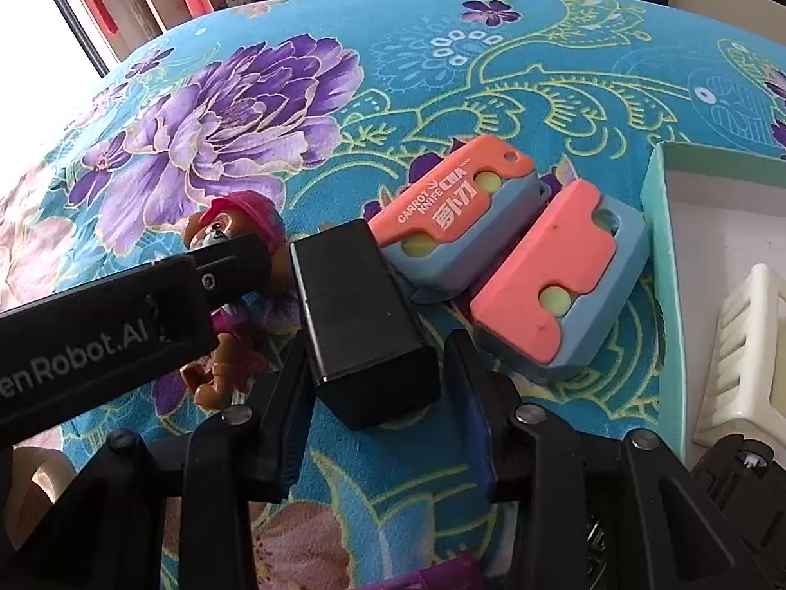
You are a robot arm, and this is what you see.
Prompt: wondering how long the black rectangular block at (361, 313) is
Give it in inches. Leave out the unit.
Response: 2.4

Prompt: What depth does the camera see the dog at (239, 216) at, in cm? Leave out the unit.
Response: 13.1

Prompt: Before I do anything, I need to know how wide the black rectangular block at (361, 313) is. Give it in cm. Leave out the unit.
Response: 2.7

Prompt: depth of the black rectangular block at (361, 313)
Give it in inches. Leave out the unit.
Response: 3.8

